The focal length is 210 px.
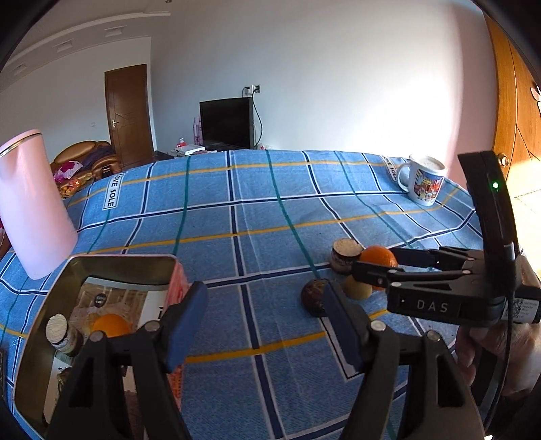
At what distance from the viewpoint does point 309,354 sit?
0.14 meters

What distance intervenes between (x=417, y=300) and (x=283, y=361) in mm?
105

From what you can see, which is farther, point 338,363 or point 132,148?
point 132,148

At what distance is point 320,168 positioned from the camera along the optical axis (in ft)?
1.27

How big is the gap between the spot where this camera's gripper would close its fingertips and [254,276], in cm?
8.1

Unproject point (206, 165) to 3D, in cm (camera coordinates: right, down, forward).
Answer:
(-10.8, -12.4, 35.9)

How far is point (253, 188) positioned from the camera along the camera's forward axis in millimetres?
350

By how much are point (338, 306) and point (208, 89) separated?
2.44 meters

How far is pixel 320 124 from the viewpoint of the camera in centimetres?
121.5

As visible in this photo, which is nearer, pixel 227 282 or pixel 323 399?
pixel 323 399

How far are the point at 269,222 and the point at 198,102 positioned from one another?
2462 mm

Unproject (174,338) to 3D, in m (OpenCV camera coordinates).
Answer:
(-0.035, 0.042, 0.068)

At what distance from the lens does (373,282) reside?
0.491ft

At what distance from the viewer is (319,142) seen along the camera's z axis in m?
1.29

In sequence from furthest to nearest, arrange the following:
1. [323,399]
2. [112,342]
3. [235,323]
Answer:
[235,323] > [323,399] > [112,342]

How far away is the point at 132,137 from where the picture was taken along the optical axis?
3184mm

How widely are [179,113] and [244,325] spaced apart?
3184mm

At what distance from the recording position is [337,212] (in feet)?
1.04

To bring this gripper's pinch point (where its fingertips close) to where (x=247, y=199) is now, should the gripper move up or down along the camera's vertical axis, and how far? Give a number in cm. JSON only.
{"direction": "up", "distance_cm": 8.8}

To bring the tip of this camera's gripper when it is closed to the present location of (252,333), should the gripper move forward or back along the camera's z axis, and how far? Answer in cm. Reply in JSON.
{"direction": "forward", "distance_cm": 2.7}

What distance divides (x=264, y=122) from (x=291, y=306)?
165.2 centimetres

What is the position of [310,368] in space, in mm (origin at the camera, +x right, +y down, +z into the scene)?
(35, 104, 130)

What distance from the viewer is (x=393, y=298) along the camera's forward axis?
107 mm

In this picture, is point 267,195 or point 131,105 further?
point 131,105

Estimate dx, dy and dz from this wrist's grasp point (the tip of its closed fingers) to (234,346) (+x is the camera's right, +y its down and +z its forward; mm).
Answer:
(-24, 58, 17)

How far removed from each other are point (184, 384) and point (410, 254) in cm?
24.0

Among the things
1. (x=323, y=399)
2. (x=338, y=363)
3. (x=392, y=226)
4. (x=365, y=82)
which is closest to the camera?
(x=323, y=399)
